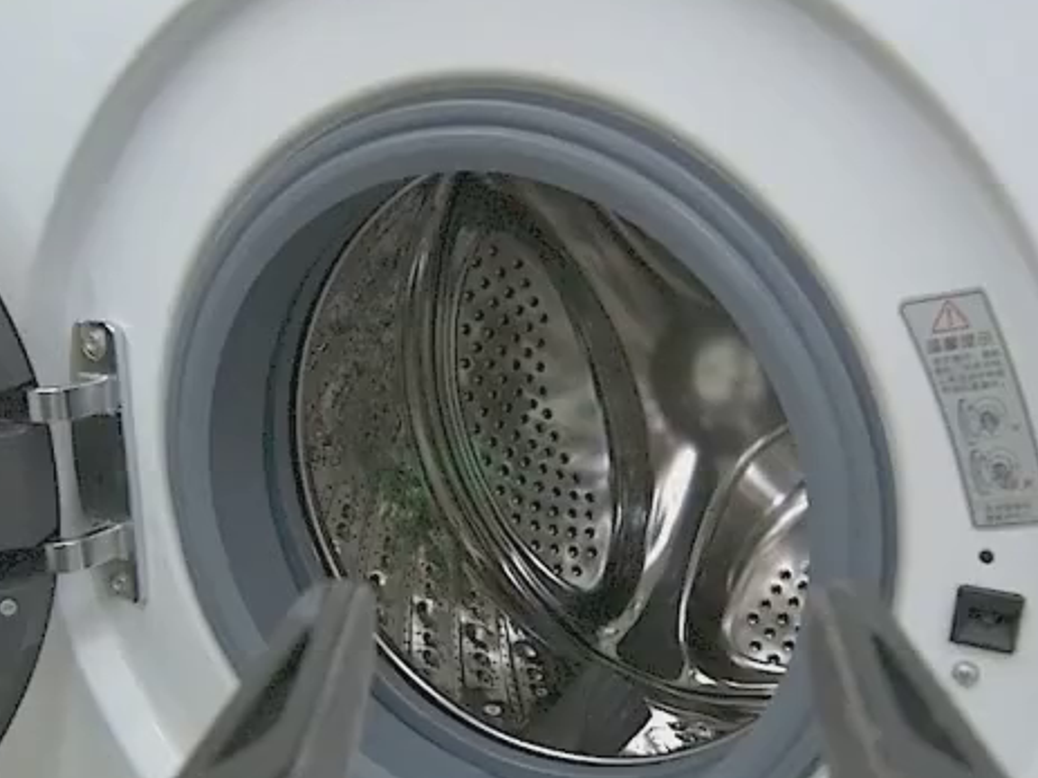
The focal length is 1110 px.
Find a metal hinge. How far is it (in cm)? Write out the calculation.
Position in the image: (81, 411)
Edges: (70, 334), (90, 571)
Size in the image = √((90 - 70)² + (571 - 334)²) = 238 px
True size ≈ 11.3 cm
Distance from the camera = focal length · true size / size in the image = 1110 · 11.3 / 238 = 52.7 cm
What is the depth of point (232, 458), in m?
0.525
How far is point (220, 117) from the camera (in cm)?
45.7
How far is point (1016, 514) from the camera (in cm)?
36.7
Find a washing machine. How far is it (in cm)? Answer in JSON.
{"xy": [669, 187], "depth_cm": 38.2}
